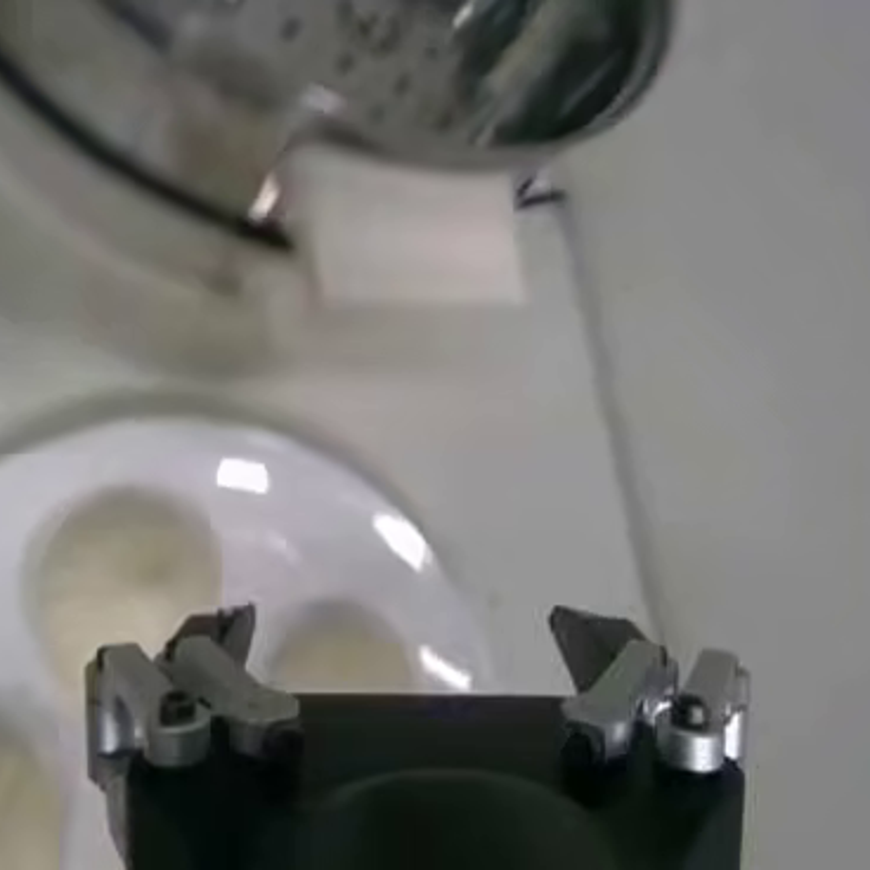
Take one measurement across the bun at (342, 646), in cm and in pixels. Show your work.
Actual size ~ 6.3 cm
Edge pixels: (280, 646), (403, 646)
Size in the image = 403 - 280 = 123 px
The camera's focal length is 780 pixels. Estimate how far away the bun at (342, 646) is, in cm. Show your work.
Depth = focal length * actual size / size in the image = 780 * 6.3 / 123 = 40.0 cm
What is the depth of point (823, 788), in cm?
44.0
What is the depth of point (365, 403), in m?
0.41
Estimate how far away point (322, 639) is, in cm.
37.3
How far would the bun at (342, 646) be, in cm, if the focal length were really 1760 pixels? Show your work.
Depth = focal length * actual size / size in the image = 1760 * 6.3 / 123 = 90.1 cm
